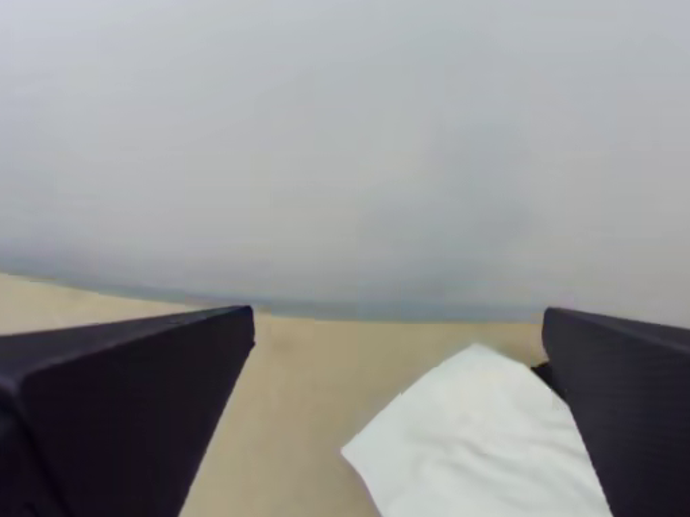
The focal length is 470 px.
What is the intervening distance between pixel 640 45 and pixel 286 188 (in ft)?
1.260

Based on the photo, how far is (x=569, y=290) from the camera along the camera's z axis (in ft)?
1.723

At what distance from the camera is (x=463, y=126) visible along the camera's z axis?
413 millimetres

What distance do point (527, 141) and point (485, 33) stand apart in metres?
0.116

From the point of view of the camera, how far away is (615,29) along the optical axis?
331 mm

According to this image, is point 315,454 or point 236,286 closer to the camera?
point 315,454

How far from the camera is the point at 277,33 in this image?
0.377 metres

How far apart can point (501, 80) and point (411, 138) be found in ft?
0.335

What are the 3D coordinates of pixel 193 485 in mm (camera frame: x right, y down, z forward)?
(-133, 196, 351)

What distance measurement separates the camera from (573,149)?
41.2cm

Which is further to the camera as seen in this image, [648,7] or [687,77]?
[687,77]

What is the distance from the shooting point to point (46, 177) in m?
0.507

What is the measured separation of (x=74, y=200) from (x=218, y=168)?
22.4 cm

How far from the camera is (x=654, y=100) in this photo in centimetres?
36.6

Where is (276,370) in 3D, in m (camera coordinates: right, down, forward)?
(-0.069, 0.111, 0.447)

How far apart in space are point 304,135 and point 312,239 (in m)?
0.124

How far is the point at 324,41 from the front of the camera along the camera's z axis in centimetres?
37.7

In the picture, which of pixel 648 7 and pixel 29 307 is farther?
pixel 29 307

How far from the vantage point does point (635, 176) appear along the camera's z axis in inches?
16.54

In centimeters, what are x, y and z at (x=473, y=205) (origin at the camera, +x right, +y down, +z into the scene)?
(13.2, -5.4, 46.6)

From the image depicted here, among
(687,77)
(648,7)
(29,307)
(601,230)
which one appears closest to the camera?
(648,7)

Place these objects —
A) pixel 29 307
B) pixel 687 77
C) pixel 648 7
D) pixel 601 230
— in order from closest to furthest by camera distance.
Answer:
pixel 648 7 < pixel 687 77 < pixel 601 230 < pixel 29 307

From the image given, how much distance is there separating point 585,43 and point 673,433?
0.401m
